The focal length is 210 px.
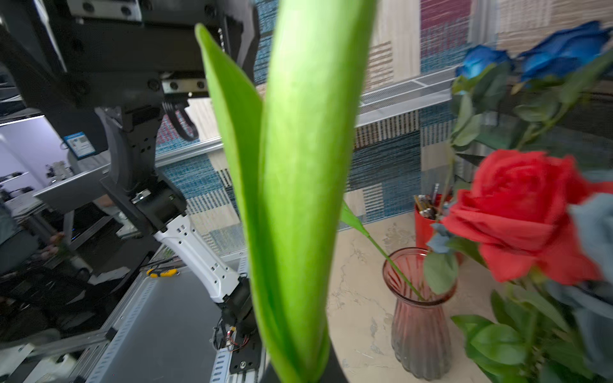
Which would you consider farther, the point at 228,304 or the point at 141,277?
the point at 141,277

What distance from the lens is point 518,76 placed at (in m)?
0.240

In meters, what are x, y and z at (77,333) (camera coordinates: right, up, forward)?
(-1.231, -0.733, 1.173)

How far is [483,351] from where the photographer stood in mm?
224

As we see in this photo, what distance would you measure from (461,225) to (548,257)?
4.6cm

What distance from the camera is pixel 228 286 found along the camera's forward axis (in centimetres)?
48.4

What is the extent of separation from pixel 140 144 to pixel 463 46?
797mm

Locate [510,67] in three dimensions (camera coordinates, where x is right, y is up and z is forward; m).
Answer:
(0.279, 0.153, 0.289)

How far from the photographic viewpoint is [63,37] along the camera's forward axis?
13.0 cm

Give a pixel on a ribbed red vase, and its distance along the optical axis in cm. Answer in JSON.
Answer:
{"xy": [419, 318], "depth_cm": 33.1}

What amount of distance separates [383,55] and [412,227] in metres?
0.491

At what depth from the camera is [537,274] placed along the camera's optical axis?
0.480ft

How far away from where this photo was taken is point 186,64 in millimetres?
170

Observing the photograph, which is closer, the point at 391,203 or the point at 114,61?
the point at 114,61

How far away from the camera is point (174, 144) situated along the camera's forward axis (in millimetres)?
677

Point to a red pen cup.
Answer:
(423, 229)

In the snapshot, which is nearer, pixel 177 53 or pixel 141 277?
pixel 177 53

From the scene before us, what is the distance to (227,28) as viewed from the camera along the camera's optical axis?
16.3 centimetres

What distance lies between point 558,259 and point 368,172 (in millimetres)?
631
